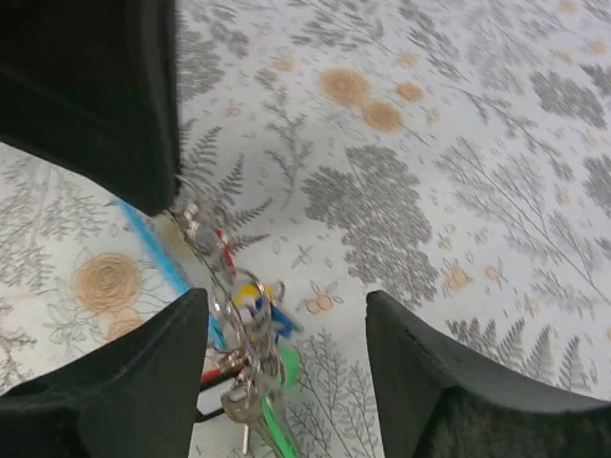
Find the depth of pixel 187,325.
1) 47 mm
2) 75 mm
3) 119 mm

3

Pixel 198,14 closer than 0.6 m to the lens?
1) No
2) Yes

2

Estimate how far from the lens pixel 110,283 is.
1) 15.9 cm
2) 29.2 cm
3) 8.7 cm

2

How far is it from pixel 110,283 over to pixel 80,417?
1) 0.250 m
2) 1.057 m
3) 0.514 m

1

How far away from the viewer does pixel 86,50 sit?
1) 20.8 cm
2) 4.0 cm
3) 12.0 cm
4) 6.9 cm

3

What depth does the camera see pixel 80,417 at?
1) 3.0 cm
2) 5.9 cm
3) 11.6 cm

2

